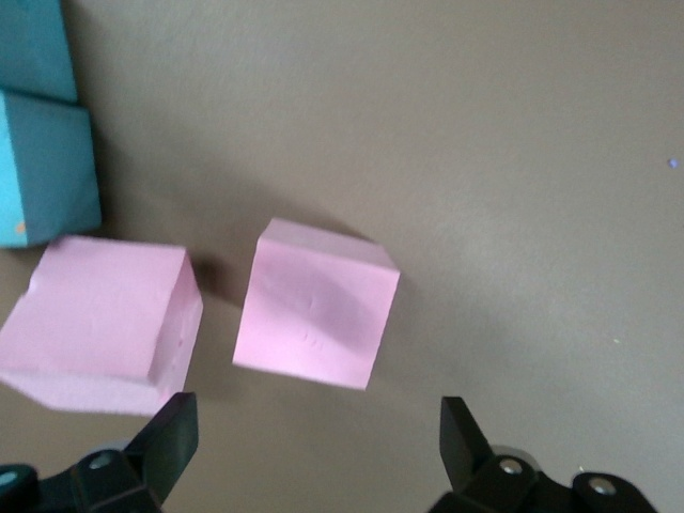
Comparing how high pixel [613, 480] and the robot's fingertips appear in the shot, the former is lower.
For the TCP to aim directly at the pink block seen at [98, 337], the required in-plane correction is 4 inches left and 1 inch up.
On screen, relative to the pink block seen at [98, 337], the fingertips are lower.
